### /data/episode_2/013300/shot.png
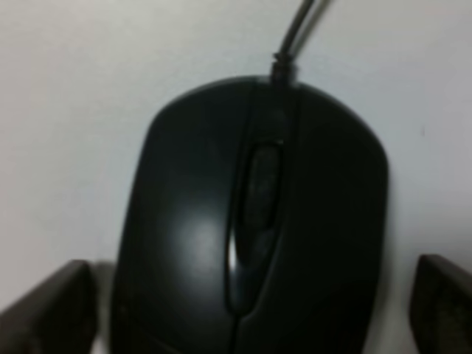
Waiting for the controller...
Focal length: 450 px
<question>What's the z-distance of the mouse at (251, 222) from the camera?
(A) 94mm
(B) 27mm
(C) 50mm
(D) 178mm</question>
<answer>(A) 94mm</answer>
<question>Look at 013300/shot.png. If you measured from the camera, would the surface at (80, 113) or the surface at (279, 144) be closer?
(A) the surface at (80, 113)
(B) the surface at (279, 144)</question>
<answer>(B) the surface at (279, 144)</answer>
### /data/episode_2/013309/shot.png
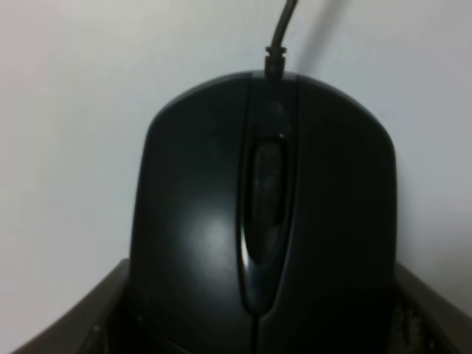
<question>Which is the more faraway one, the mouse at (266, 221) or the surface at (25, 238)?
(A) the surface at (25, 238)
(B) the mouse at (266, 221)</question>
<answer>(A) the surface at (25, 238)</answer>
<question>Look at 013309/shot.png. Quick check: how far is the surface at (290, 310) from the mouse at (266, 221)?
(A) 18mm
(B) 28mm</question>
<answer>(A) 18mm</answer>
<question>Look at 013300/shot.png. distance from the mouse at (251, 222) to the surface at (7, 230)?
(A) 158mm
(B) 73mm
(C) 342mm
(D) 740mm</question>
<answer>(B) 73mm</answer>
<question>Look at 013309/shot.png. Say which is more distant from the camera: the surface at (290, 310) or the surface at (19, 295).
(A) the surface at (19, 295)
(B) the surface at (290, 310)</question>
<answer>(A) the surface at (19, 295)</answer>
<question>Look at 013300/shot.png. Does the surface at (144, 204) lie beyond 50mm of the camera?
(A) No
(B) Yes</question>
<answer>(B) Yes</answer>
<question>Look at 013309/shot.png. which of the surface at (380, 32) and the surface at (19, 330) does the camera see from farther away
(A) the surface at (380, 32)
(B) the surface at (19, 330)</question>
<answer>(B) the surface at (19, 330)</answer>
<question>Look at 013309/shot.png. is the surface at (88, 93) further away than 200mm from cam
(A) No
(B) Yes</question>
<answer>(A) No</answer>
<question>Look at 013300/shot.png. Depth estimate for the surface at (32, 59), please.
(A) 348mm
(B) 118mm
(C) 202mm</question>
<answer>(B) 118mm</answer>
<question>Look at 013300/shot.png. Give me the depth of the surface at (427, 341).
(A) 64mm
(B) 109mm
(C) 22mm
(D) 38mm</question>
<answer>(B) 109mm</answer>
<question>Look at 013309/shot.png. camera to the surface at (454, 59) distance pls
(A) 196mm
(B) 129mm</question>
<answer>(B) 129mm</answer>
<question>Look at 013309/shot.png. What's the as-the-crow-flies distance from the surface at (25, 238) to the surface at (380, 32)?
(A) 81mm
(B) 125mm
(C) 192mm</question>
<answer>(B) 125mm</answer>
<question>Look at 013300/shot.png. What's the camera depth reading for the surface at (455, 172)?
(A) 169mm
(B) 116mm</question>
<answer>(B) 116mm</answer>
